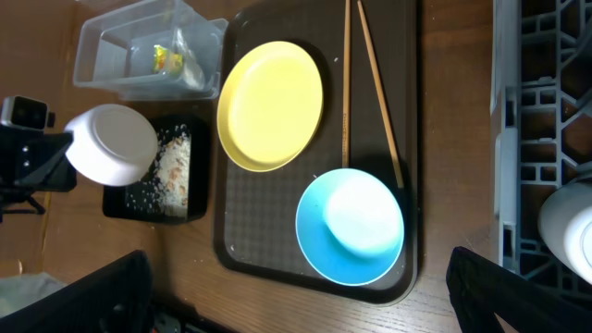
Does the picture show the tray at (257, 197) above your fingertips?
Yes.
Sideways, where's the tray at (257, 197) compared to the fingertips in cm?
The lateral move that lines the hand up with the tray at (257, 197) is 5.4cm left.
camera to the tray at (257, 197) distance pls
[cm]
The tray at (257, 197) appears at a camera distance of 43.7cm.
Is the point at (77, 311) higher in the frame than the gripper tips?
No.
